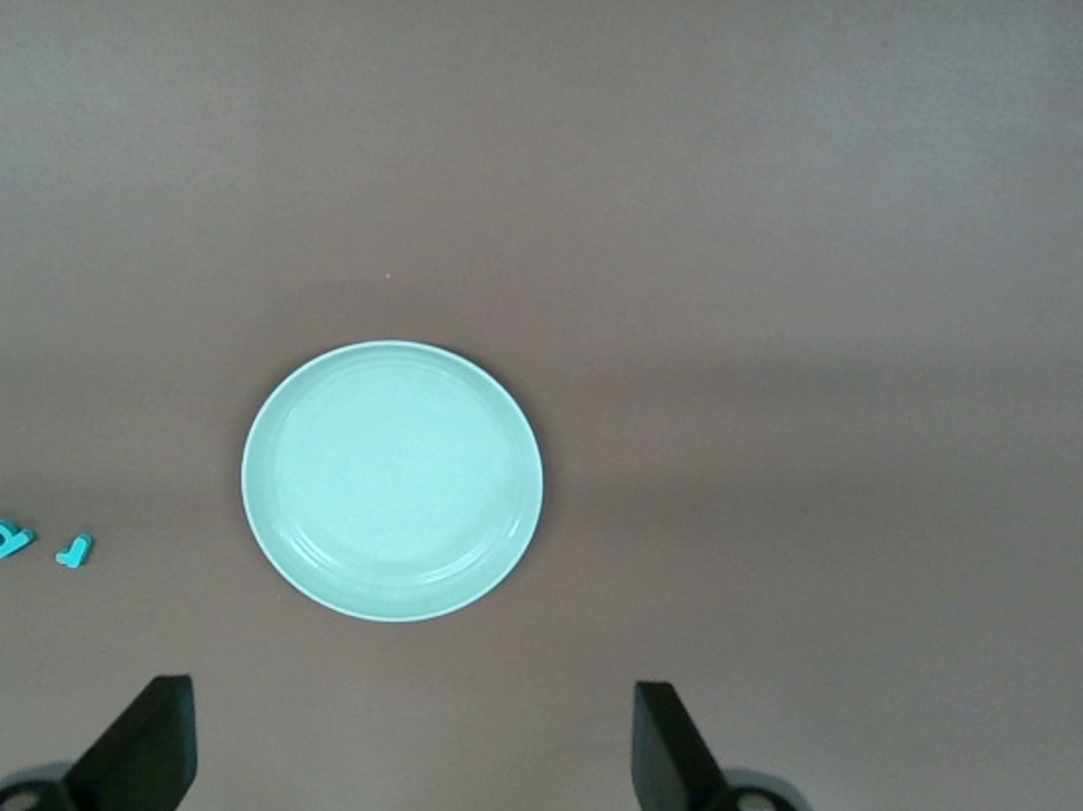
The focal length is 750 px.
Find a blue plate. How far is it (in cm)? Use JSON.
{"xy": [394, 466], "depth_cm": 51.0}
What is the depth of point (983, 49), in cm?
44.5
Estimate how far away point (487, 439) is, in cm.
50.2
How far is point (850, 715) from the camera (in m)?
0.576
